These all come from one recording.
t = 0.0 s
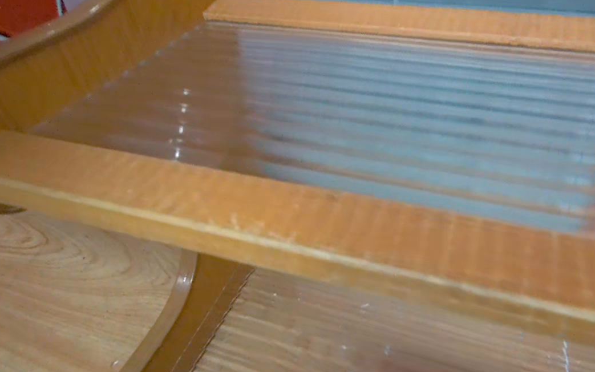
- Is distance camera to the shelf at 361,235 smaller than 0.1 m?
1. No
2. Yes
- 2
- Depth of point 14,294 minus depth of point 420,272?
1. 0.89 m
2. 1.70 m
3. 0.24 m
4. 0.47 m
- 3
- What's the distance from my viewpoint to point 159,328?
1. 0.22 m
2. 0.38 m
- 1
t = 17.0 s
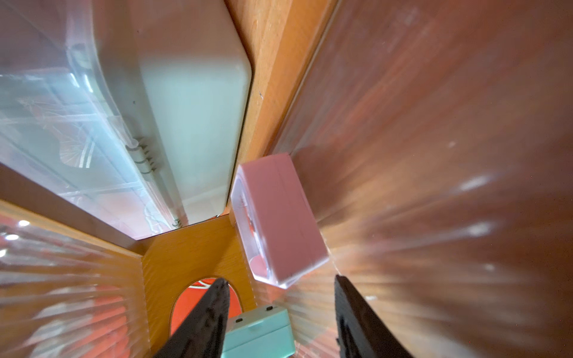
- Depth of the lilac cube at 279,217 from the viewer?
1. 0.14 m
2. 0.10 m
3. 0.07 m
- 2
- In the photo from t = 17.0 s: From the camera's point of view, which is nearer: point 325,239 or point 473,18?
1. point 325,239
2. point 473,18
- 2
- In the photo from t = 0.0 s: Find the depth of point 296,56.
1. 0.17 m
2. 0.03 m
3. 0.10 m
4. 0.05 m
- 1
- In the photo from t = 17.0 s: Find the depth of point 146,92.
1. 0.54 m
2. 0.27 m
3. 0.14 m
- 3
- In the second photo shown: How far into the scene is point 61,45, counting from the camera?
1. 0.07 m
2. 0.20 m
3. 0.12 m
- 3
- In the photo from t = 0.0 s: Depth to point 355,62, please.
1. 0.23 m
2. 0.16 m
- 2
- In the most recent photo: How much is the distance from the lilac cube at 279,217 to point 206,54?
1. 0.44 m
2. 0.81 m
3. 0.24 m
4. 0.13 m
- 4
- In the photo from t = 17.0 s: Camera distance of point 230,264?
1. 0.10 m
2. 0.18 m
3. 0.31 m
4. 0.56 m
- 3
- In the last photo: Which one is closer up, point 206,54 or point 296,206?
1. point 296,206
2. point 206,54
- 1
